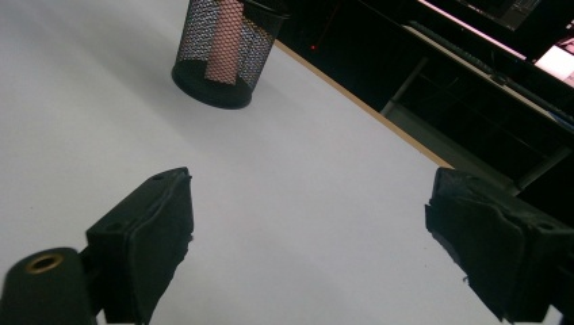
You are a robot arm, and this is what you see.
**Question:** Which lies at the greater depth: the cup at x=226, y=52 or pixel x=146, y=136? Use a full sentence.
**Answer:** As for the cup at x=226, y=52 and pixel x=146, y=136, the farther away is the cup at x=226, y=52.

**Question:** Camera-wise, pixel x=214, y=248 or pixel x=83, y=39, which is closer? Use a full sentence.
**Answer:** In this photo, of pixel x=214, y=248 and pixel x=83, y=39, the one closer to the camera is pixel x=214, y=248.

**Question:** How far apart are the cup at x=226, y=52 and pixel x=527, y=268 in real space, point to point? (Unit: metres) Use a full sentence.
**Answer:** Taking depth into account, the cup at x=226, y=52 and pixel x=527, y=268 are 0.244 meters apart.

**Question:** Guess how far pixel x=374, y=37 is from the lens. (Unit: metres) Use a full sentence.
**Answer:** The z-distance from the camera to pixel x=374, y=37 is 1.631 meters.

**Question:** From the camera's point of view, is pixel x=164, y=90 or pixel x=527, y=268 farther away? Use a full sentence.
**Answer:** Measured from the camera, the farther of pixel x=527, y=268 and pixel x=164, y=90 is pixel x=164, y=90.

**Question:** distance camera pixel x=310, y=138
(Unit: metres) Use a full sentence.
**Answer:** The depth of pixel x=310, y=138 is 0.313 meters.

